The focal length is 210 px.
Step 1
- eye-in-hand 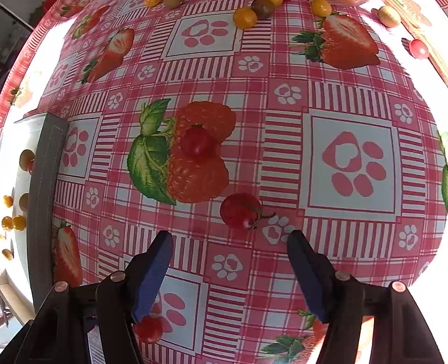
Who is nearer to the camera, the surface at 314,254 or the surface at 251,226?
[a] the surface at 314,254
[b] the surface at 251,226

a

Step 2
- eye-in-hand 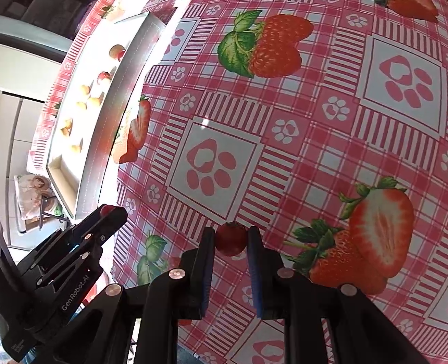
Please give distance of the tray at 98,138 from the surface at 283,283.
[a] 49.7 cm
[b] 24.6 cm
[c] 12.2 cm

b

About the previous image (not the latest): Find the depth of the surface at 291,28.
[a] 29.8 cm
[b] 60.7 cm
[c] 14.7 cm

c

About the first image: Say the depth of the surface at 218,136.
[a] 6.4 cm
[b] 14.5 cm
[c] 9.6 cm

b

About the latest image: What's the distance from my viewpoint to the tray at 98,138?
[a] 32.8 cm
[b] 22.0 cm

b

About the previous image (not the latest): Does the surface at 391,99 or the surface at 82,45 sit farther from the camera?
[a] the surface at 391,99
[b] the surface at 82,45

b

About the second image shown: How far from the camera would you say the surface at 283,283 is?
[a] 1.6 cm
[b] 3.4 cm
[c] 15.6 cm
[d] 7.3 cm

d

